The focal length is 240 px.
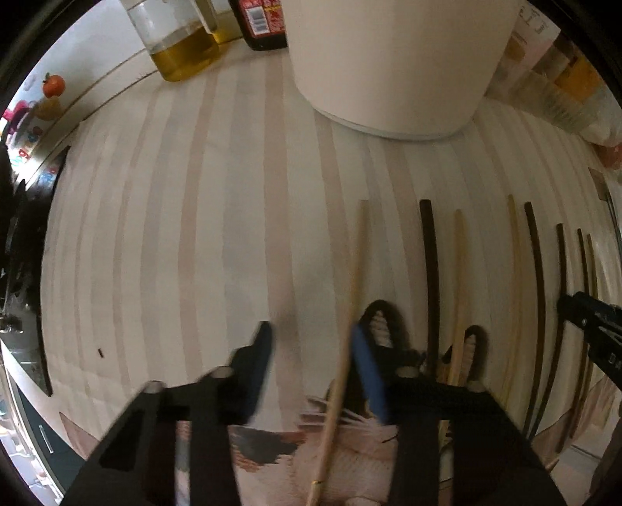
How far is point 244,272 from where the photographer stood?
0.134 meters

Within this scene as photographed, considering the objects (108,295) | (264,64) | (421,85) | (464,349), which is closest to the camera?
(421,85)

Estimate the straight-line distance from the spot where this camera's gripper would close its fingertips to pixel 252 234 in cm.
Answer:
6.4

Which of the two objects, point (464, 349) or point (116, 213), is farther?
point (116, 213)

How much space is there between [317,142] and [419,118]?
0.070m

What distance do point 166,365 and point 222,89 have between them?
230 millimetres

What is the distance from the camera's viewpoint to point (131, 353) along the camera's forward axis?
0.132 metres

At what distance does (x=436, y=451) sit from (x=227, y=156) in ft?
0.619

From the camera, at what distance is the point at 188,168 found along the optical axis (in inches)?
5.88

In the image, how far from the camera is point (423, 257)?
0.419 ft

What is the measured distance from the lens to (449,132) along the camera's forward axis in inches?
5.26

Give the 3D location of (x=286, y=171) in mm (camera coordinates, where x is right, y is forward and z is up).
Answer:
(-16, 142, 60)

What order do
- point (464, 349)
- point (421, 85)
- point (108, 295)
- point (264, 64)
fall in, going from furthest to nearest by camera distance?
point (264, 64)
point (108, 295)
point (464, 349)
point (421, 85)

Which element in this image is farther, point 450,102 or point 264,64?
point 264,64

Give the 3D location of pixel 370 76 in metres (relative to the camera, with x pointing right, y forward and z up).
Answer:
(0.032, 0.095, 0.101)

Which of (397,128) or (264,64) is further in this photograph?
(264,64)

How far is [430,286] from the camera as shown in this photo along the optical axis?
0.406 feet

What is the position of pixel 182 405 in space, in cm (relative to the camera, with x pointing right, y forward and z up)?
(-4.4, 6.2, -4.8)

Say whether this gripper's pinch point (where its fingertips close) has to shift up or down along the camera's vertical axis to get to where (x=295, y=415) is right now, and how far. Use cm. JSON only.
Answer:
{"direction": "down", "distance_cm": 5.2}

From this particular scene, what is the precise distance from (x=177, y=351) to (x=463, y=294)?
0.182m

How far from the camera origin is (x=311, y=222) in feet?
0.444

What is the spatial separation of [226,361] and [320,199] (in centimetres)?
11.1

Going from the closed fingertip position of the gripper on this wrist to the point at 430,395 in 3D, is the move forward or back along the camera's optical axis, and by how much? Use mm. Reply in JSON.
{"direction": "back", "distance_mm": 66}

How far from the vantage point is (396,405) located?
0.065 metres

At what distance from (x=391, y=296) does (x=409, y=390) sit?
64 mm

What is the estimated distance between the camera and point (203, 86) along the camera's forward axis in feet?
0.543

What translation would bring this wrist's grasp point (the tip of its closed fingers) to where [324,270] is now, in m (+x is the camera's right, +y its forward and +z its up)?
(0.007, 0.000, 0.032)
